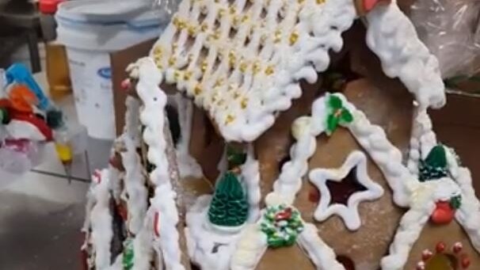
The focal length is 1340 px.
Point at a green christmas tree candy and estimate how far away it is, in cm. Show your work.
Position in the image: (228, 203)
Endpoints: (226, 226), (230, 172)
Size in pixels = sqrt((230 - 226)^2 + (226 - 172)^2) = 54 px
Actual size: about 6.0 cm
Distance = focal length * actual size / size in pixels = 1340 * 6.0 / 54 = 148.9 cm
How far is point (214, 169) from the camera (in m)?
1.70
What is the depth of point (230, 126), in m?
1.46
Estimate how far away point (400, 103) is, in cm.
153.1
